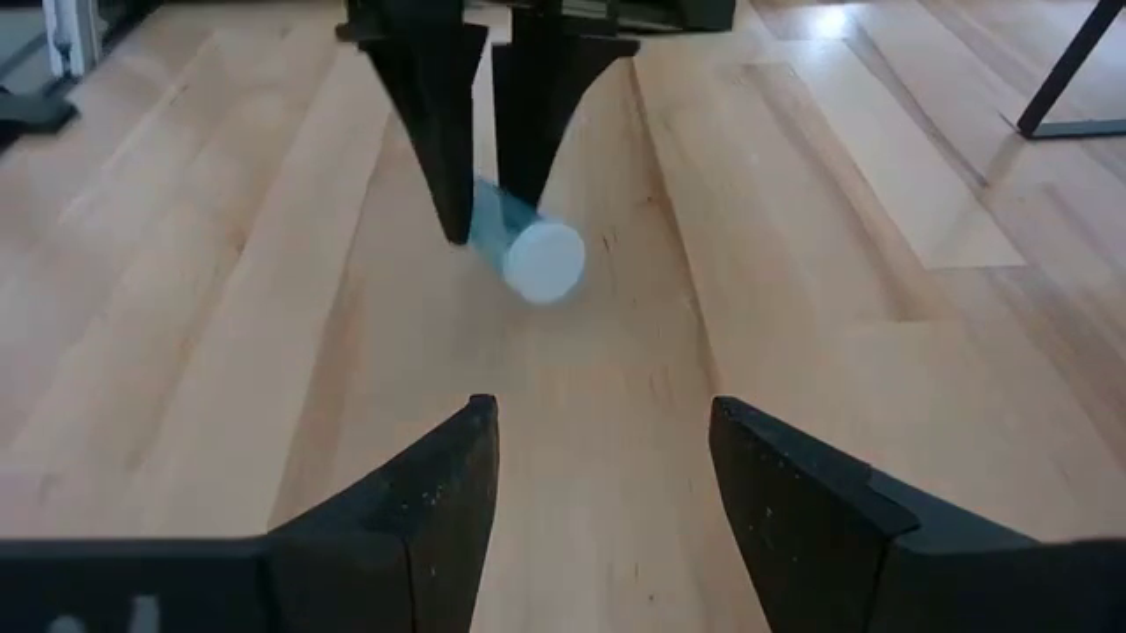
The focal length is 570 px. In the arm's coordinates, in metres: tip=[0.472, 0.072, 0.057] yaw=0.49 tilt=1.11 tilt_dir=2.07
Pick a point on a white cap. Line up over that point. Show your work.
White cap: at (546, 257)
Spot straight below the gripper: (604, 548)
Offset right in the picture: about -0.015 m
Offset up in the picture: about 0.076 m
Picture right, in the arm's axes = (cos(yaw), sin(yaw)) = (cos(0.49), sin(0.49)) = (0.882, 0.471)
Picture up, in the arm's axes = (-sin(yaw), cos(yaw)) = (-0.471, 0.882)
Move = offset right * picture right + offset up * picture up = -0.015 * (0.882, 0.471) + 0.076 * (-0.471, 0.882) = (-0.049, 0.060) m
Target = tip + move = (0.472, 0.072) + (-0.049, 0.060) = (0.423, 0.132) m
Distance to move = sqrt((-0.049)^2 + 0.060^2) = 0.077 m
Lined up before the move (within 0.02 m)? 0.077 >= 0.02, so no
